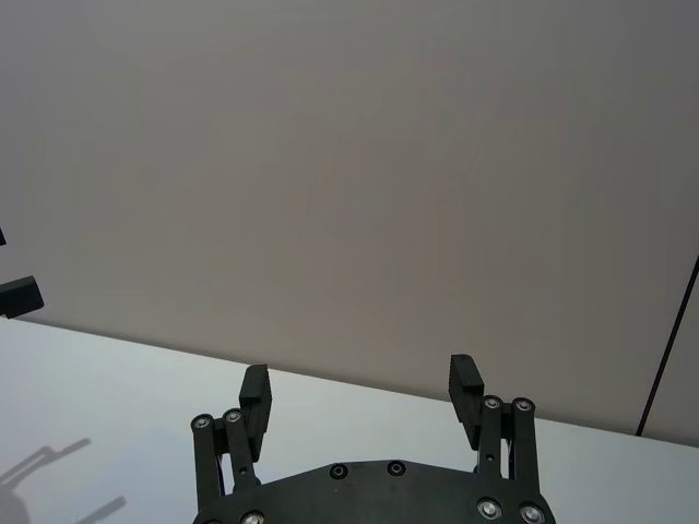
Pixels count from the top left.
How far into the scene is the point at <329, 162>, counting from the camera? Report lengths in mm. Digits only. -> 397
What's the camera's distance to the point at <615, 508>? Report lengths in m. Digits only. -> 0.351
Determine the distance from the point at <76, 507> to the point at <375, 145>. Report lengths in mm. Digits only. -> 385
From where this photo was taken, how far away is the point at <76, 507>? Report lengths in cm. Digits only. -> 34.1
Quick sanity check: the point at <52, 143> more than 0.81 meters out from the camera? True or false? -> false
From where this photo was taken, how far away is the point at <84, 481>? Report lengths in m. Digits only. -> 0.362
